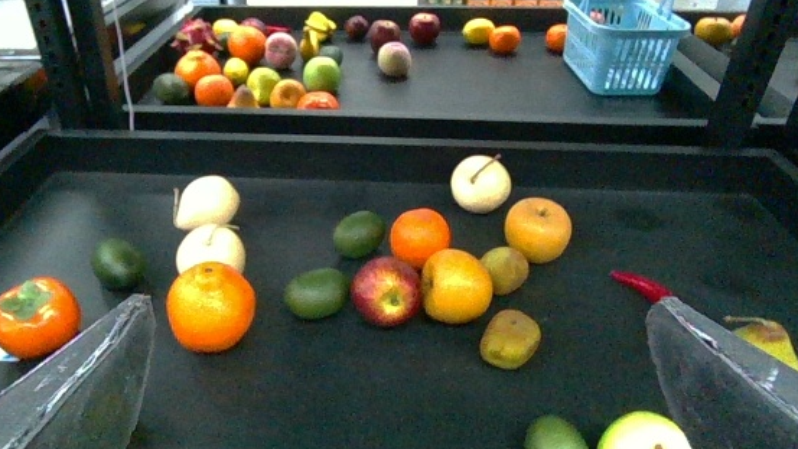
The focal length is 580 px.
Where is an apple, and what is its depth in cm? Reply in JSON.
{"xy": [386, 292], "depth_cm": 66.1}
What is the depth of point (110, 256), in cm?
72.0
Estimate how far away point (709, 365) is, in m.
0.085
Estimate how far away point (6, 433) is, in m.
0.067
